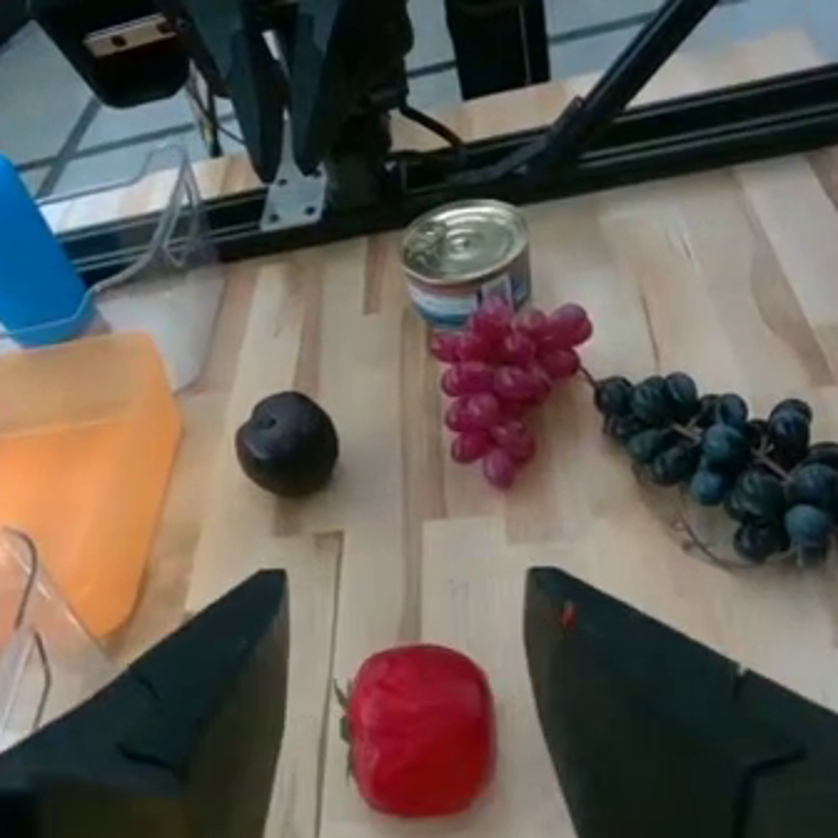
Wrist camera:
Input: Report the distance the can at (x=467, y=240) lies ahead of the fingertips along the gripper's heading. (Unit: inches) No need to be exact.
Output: 17 in
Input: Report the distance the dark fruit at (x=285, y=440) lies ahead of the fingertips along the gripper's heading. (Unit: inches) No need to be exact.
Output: 13 in
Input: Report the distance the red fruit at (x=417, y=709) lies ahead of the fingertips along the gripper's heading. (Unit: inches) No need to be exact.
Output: 6 in
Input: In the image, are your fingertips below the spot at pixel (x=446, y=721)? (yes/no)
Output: no
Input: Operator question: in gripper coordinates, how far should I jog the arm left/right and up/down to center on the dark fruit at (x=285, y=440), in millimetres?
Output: 40 mm to the left, 88 mm down
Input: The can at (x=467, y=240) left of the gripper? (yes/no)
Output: no
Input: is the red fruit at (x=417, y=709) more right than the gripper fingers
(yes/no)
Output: yes
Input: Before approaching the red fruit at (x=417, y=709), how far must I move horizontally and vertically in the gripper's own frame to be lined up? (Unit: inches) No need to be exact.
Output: 1 in to the right, 6 in down
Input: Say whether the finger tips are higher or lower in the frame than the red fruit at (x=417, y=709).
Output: higher
